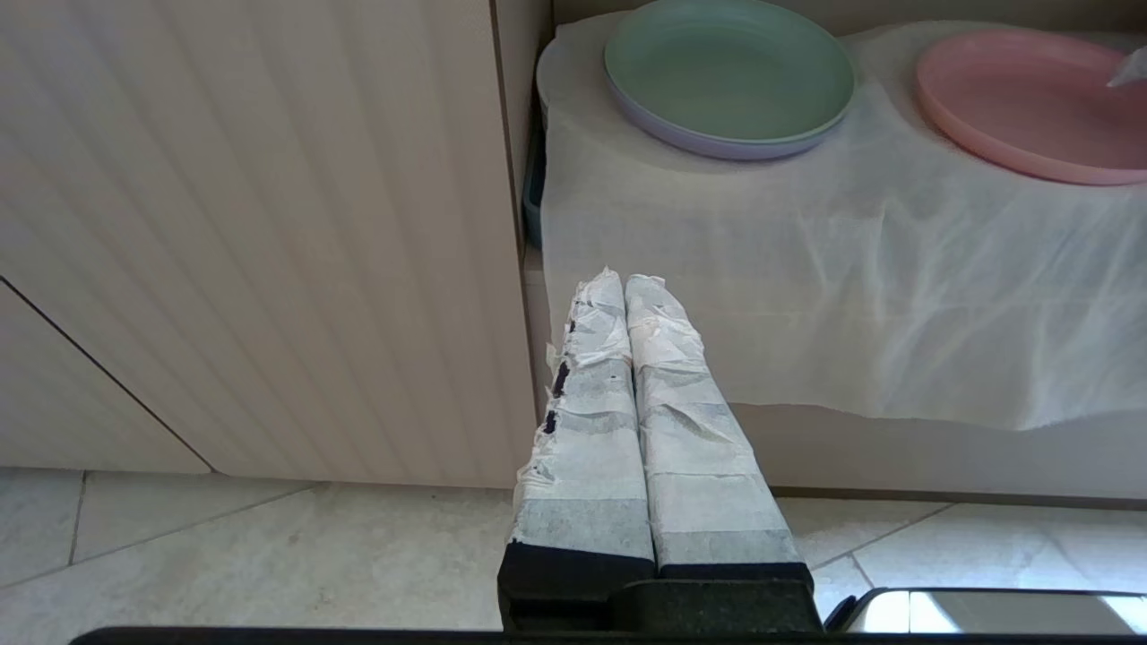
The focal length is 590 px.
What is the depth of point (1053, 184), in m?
0.405
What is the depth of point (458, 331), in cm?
47.2
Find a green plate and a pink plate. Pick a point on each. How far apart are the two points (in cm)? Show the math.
Green plate: pixel (727, 65), depth ≈ 50.0 cm
Pink plate: pixel (1017, 97), depth ≈ 48.2 cm
Gap across the image ≈ 24.0 cm
Depth gap = 50.0 - 48.2 = 1.8 cm
Total distance = sqrt(gap across the image^2 + depth gap^2) = sqrt(24.0^2 + 1.8^2) = 24.1 cm
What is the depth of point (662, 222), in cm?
41.7
